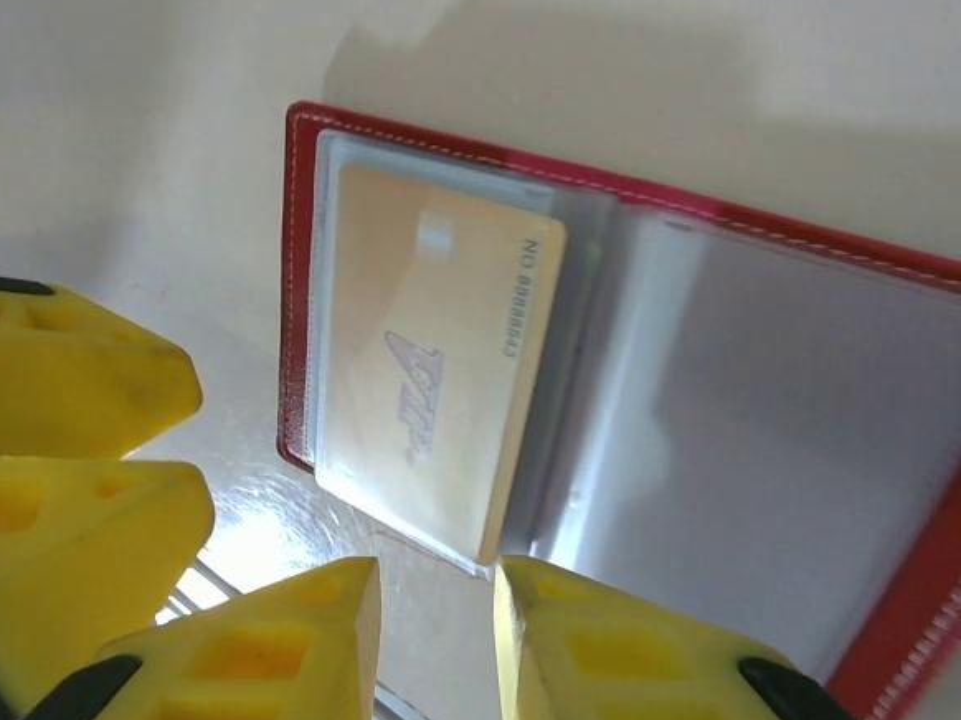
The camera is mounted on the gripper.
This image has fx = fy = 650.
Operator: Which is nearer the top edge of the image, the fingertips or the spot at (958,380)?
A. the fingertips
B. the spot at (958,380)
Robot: B
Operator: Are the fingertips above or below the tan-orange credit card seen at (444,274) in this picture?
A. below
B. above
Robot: A
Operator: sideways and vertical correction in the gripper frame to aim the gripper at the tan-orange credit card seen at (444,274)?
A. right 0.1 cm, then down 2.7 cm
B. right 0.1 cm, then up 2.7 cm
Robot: B
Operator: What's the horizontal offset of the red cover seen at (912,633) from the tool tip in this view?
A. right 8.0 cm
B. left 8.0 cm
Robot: A
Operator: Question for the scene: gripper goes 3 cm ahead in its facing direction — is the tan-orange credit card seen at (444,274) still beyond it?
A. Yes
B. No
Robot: A
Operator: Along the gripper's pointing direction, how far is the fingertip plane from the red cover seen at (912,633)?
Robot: 0.8 cm
